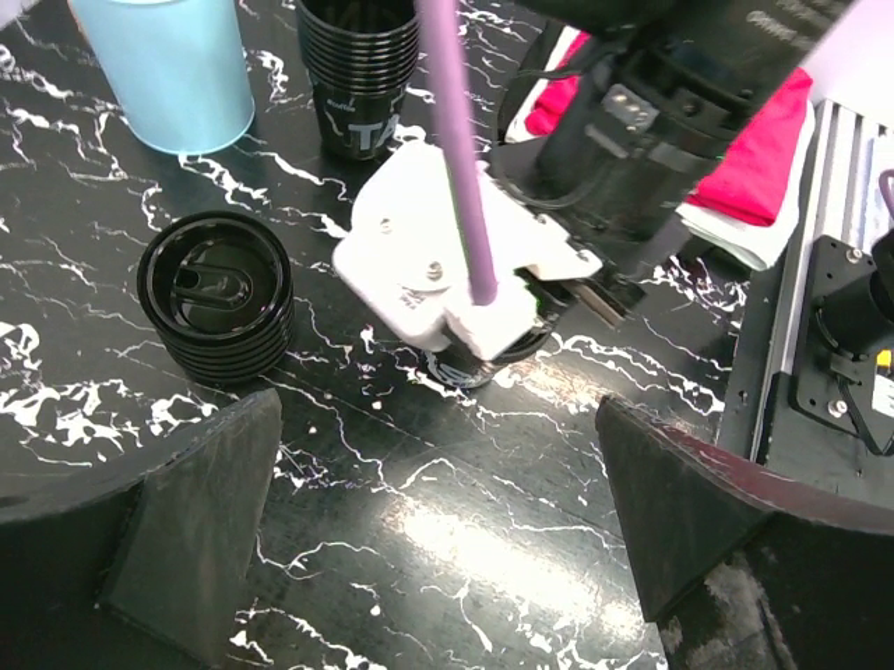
- If I flick the black ribbed coffee cup near (215,293) sideways toward whichever left-or-right border of the image is farthest, does it go left or right?
A. left B. right
- B
- Sweeping your eyes across from the right edge, would the black ribbed coffee cup near (215,293) be seen before or after the midpoint?
A. before B. after
- B
- With image rows numbered from the top starting at zero, is the row number of the black ribbed coffee cup near (215,293) larger than that of the light blue cup near (169,55)?
A. yes B. no
- A
- If the light blue cup near (169,55) were dragged vertically to the bottom of the photo, would the bottom-right quarter contain it?
A. yes B. no
- B
